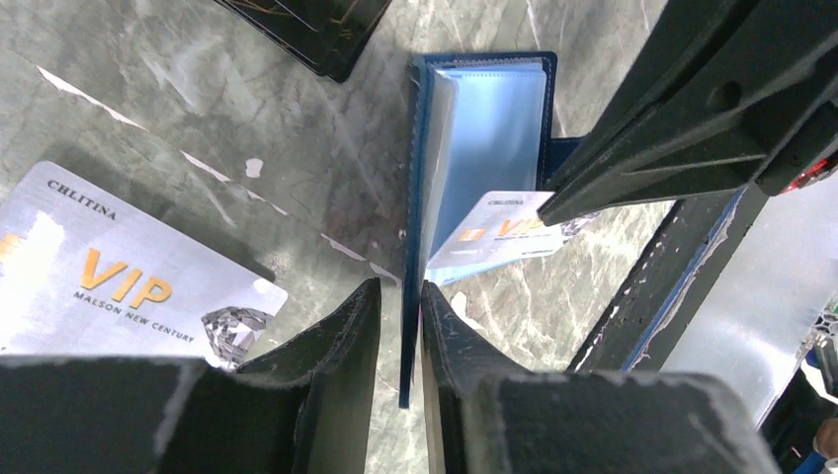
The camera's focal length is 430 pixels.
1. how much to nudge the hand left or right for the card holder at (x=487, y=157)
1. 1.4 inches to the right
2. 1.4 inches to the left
1. 1.4 inches to the right
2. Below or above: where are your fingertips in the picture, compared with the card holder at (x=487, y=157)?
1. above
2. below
2. below
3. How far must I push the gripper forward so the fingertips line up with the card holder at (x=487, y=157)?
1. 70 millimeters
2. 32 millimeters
1. 70 millimeters
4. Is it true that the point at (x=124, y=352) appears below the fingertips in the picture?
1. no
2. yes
2. yes
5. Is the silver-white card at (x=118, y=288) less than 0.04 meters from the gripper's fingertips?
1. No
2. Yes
1. No
